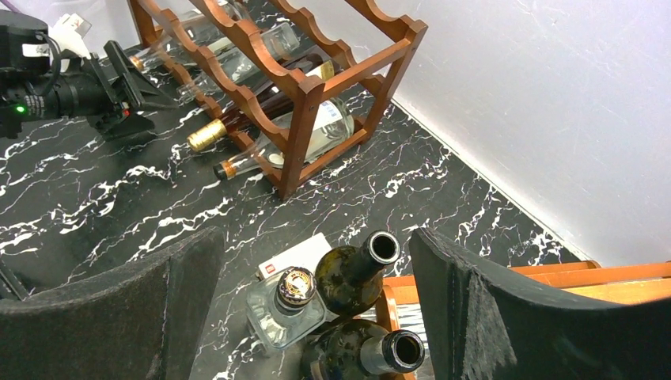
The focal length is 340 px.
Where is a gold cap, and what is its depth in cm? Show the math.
Pixel: (203, 138)
Endpoints: (190, 146), (224, 125)
Size in pixels = sqrt((224 - 190)**2 + (146 - 125)**2) = 40 px
Physical size ~ 6.7 cm
Distance from the camera = focal length * physical size / size in pixels = 340 * 6.7 / 40 = 57.0 cm
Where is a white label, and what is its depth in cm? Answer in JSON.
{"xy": [33, 51], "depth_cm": 37.3}
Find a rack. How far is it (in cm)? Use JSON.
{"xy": [308, 90], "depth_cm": 36.8}
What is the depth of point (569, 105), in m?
0.567
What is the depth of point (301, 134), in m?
0.440
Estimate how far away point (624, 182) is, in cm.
57.7
